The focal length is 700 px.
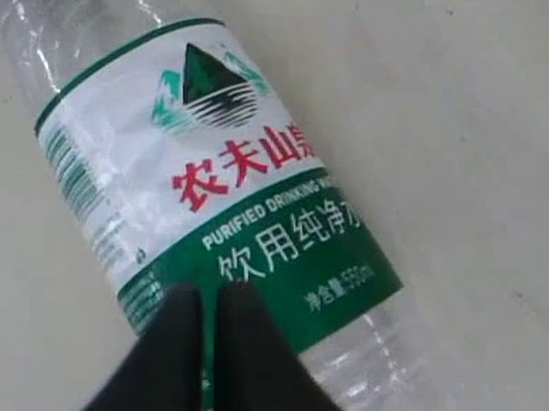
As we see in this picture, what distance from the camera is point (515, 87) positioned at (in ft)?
0.702

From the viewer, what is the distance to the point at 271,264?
17.7 cm

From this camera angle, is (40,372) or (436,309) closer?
(436,309)

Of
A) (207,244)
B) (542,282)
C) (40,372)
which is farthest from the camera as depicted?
(40,372)

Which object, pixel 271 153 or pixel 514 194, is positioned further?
pixel 514 194

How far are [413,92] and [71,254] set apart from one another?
0.126 m

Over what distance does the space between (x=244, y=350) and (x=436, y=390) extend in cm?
13.3

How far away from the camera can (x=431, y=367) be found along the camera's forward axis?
0.213 metres

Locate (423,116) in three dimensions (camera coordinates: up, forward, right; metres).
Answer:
(0.027, 0.219, 0.046)

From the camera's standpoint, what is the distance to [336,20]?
8.93 inches

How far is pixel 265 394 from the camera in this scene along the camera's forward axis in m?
0.084

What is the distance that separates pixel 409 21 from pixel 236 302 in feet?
0.470

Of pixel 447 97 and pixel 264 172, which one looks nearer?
pixel 264 172

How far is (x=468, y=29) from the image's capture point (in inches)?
8.59

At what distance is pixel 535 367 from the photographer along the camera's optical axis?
0.208 m

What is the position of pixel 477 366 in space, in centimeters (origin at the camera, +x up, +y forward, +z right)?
(-4.5, 21.1, 5.7)

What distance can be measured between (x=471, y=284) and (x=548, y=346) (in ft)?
0.082

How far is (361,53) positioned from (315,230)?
0.072m

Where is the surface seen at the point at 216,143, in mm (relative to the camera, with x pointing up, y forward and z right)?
(17, 187, -16)

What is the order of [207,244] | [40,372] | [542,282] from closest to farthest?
[207,244], [542,282], [40,372]

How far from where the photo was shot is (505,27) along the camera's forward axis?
216 millimetres

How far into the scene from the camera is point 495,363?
210 mm
